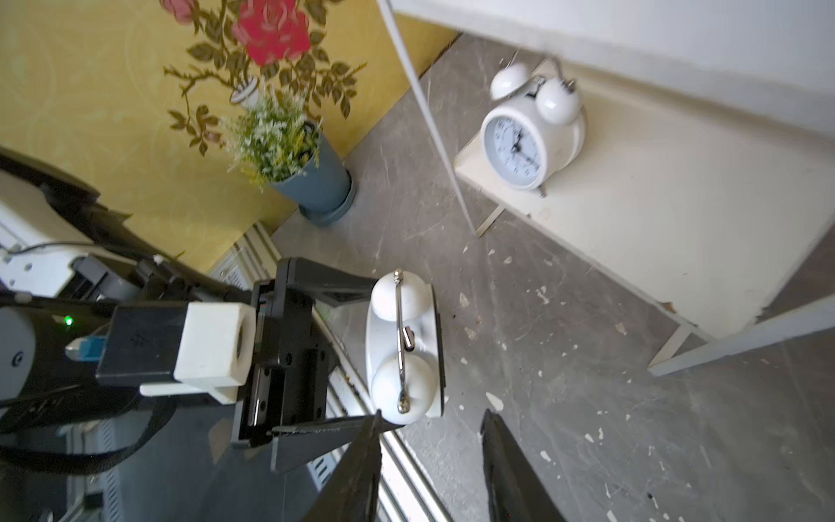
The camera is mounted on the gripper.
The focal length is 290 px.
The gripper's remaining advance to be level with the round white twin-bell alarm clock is 7 inches.
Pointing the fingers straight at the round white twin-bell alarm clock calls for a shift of 3 inches to the right and 3 inches up.
